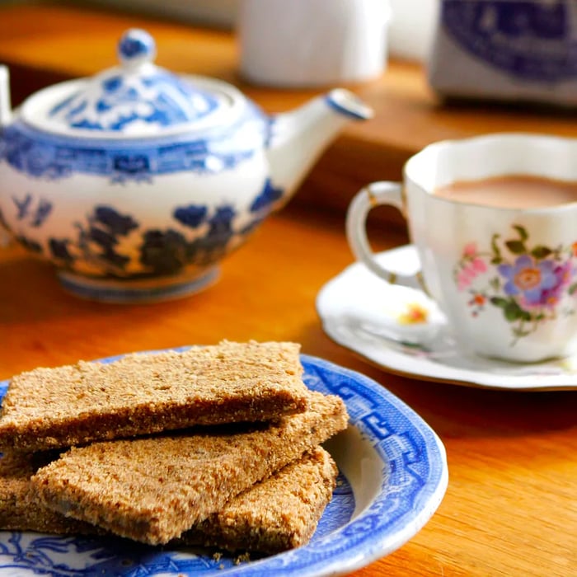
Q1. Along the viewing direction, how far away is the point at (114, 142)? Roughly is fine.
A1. 59 cm

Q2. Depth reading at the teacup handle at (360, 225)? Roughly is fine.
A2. 59 cm

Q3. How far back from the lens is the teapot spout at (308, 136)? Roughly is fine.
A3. 63 cm

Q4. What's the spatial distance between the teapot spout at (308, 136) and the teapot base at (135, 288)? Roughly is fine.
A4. 10 cm

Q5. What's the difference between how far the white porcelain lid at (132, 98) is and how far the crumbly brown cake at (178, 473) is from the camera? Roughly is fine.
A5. 15 cm

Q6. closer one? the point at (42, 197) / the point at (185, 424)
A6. the point at (185, 424)

